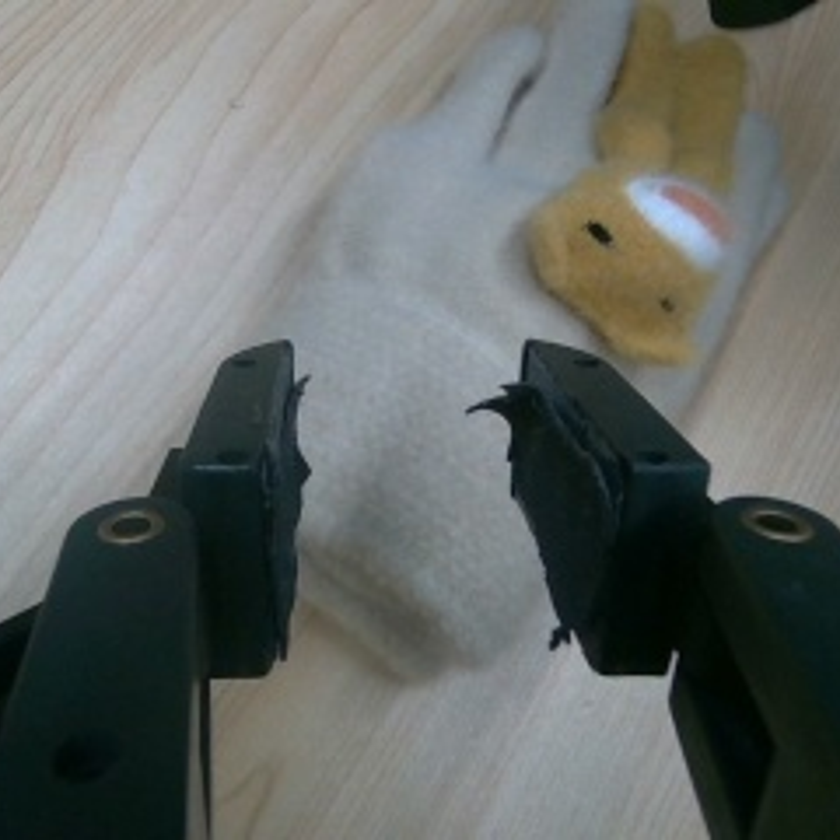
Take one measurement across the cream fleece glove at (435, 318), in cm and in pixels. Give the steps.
Real size ≈ 14.9 cm
Edge pixels: (405, 673), (456, 77)
Size in pixels = √((456 - 405)² + (673 - 77)²) = 598 px
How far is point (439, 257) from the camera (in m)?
0.158
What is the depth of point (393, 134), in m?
0.179
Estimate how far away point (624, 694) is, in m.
0.170
